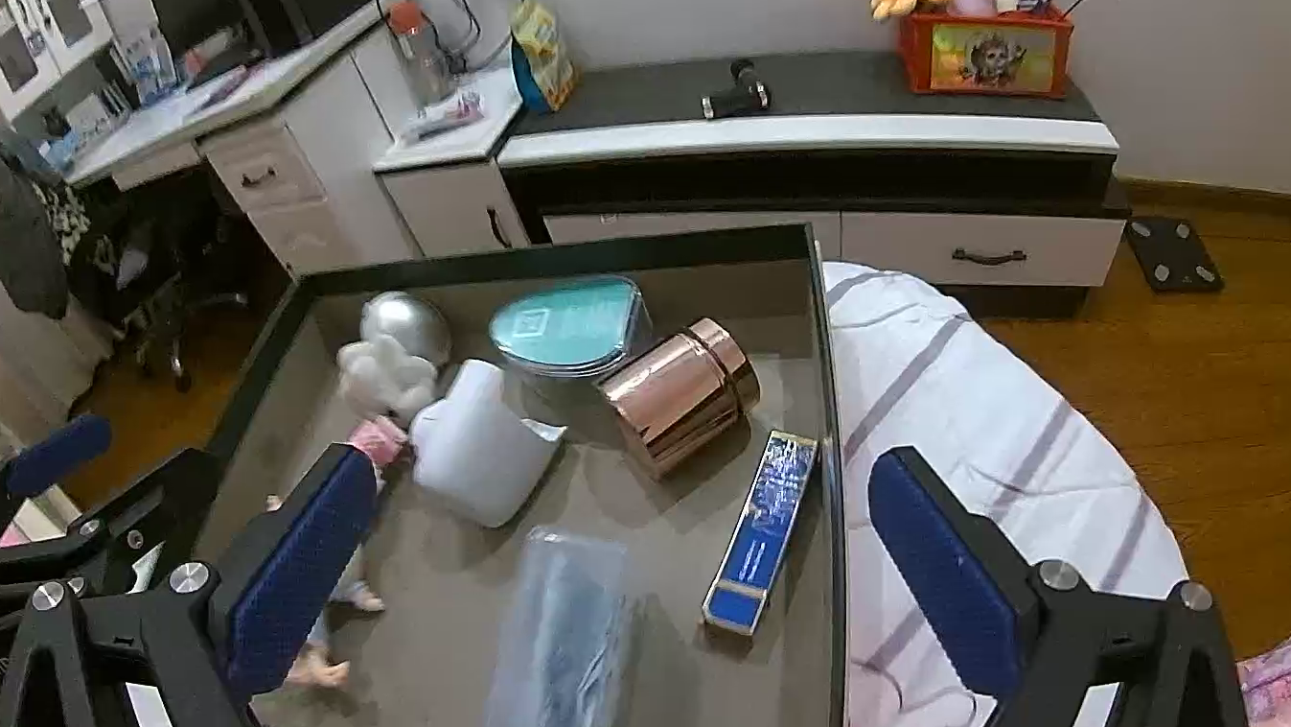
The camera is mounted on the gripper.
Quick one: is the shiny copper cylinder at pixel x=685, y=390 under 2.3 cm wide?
No.
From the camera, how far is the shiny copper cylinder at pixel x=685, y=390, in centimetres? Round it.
21 cm, roughly.
